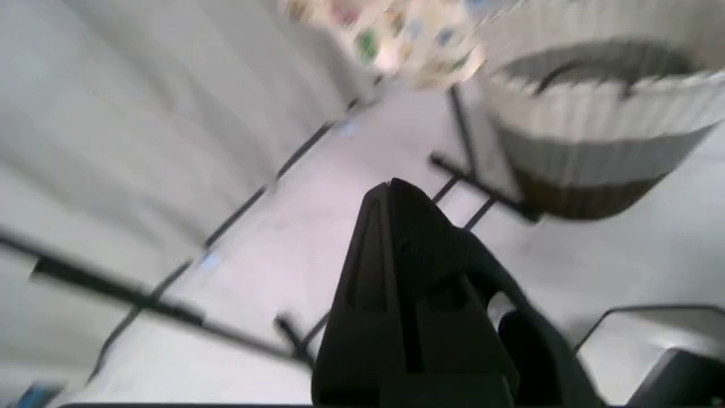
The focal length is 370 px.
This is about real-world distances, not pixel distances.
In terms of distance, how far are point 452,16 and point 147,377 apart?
139.2cm

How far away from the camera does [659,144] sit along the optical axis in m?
0.684

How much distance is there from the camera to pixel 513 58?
3.008 feet

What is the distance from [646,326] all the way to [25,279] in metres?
1.567

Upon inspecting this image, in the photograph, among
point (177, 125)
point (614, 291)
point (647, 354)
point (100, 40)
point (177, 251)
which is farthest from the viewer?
point (177, 251)

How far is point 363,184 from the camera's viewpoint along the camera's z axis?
130.8 cm

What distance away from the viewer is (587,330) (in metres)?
0.823

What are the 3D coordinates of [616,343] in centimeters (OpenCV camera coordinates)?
(41.8, 22.3, 58.9)

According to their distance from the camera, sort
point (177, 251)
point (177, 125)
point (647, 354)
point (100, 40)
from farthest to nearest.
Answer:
point (177, 251), point (177, 125), point (100, 40), point (647, 354)

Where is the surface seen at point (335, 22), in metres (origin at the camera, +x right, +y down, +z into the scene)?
(-0.039, -0.305, 0.603)

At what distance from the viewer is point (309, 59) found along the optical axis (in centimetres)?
130.0

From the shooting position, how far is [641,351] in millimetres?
574

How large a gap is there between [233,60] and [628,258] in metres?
1.252

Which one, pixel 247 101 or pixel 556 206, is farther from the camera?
pixel 247 101

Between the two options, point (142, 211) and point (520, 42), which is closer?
point (520, 42)

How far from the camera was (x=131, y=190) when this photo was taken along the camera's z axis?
1.188m

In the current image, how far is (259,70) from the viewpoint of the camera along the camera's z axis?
4.138 ft

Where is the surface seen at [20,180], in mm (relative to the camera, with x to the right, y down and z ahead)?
(-900, -69, 965)

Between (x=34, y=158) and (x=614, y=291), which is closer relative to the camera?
(x=614, y=291)

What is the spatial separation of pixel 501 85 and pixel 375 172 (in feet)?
2.168

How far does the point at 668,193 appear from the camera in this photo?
90.0cm

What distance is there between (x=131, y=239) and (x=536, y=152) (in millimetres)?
1256

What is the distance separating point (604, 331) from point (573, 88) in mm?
408
